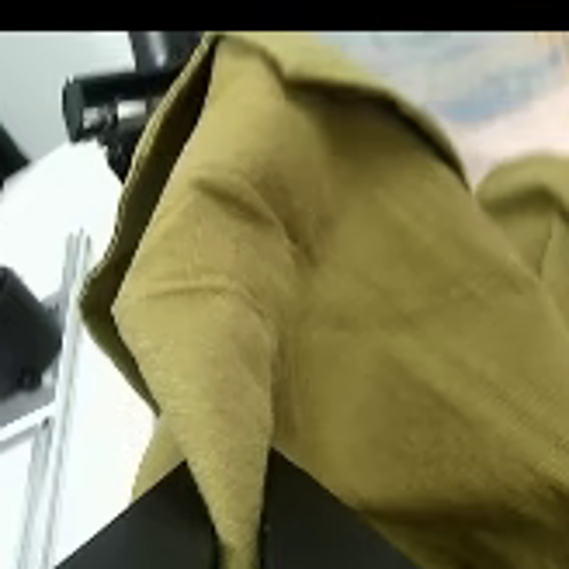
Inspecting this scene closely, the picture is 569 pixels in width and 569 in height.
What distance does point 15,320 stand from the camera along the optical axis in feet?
2.116

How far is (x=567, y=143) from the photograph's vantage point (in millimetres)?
597

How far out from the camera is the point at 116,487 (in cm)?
54.0

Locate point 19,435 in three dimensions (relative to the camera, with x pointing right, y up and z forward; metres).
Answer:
(-0.221, -0.125, 0.642)

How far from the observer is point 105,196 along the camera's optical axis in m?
0.947

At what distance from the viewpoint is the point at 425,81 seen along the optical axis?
79.3 cm

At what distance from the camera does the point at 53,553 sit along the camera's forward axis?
0.517 m

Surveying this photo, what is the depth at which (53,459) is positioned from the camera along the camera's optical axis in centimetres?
59.1

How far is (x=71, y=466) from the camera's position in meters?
0.583

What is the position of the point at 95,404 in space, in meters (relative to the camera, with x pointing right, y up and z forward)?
(-0.154, -0.097, 0.633)

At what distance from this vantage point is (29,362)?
662mm

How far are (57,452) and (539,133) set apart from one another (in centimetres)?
43.9

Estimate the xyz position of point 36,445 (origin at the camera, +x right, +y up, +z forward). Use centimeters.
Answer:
(-19.9, -12.9, 61.9)

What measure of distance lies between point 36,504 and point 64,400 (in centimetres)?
10.7
